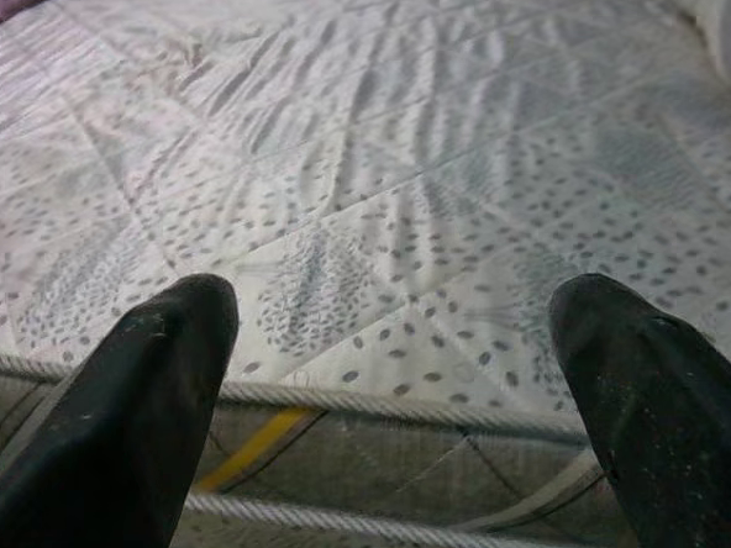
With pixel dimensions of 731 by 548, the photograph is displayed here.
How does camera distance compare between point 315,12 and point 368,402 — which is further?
point 315,12

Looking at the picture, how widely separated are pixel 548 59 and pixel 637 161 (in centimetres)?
20.1

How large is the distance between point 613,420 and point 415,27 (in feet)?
2.102

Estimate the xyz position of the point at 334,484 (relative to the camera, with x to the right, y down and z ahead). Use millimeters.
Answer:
(-16, 108, 256)

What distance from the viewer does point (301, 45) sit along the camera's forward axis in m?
0.607

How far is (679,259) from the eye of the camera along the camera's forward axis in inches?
12.03

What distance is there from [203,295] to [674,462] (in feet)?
0.245

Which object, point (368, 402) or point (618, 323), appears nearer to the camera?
point (618, 323)

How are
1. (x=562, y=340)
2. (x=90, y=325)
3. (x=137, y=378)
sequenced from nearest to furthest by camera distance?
(x=137, y=378)
(x=562, y=340)
(x=90, y=325)

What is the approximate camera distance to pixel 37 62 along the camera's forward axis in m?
0.639

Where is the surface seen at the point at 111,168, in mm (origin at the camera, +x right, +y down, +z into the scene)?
(-218, -90, 427)

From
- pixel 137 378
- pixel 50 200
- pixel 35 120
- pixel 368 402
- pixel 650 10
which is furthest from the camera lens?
pixel 650 10

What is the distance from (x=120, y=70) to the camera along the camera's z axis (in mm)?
595

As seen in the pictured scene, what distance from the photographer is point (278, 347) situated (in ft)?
0.899

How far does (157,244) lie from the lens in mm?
346

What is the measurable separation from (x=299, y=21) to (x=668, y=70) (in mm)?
451

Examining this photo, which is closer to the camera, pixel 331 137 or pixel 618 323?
pixel 618 323

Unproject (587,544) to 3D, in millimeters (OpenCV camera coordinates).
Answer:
(108, 132, 244)

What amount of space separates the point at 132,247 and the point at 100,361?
1.010ft

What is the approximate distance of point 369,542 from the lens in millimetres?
279

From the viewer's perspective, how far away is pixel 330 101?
1.596 ft

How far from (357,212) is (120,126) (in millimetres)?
285

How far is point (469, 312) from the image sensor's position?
11.07 inches
